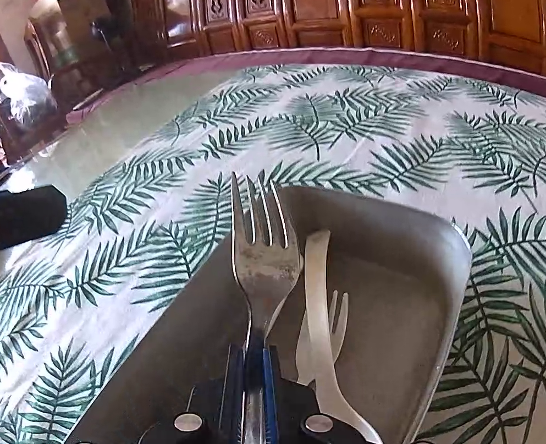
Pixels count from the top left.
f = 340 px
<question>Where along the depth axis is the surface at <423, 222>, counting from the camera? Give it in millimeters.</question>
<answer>Approx. 165 millimeters</answer>
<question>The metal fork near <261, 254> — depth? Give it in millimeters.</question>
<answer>Approx. 159 millimeters</answer>
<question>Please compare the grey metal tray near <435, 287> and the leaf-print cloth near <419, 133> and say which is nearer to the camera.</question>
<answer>The grey metal tray</answer>
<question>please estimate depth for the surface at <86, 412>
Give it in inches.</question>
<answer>Approx. 4.4 inches</answer>
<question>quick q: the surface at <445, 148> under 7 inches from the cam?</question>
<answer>No</answer>
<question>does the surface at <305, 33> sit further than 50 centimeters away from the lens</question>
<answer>Yes</answer>
